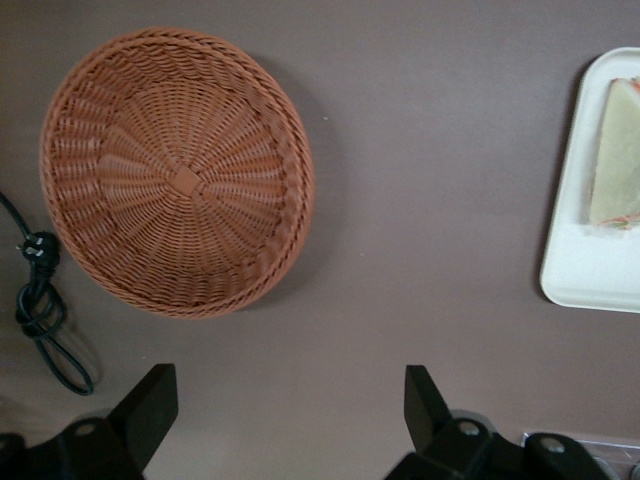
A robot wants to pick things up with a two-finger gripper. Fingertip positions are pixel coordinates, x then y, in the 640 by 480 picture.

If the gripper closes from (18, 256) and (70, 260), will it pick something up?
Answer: Yes

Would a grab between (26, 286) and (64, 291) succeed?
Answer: No

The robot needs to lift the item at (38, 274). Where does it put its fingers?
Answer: [[15, 252], [71, 262]]

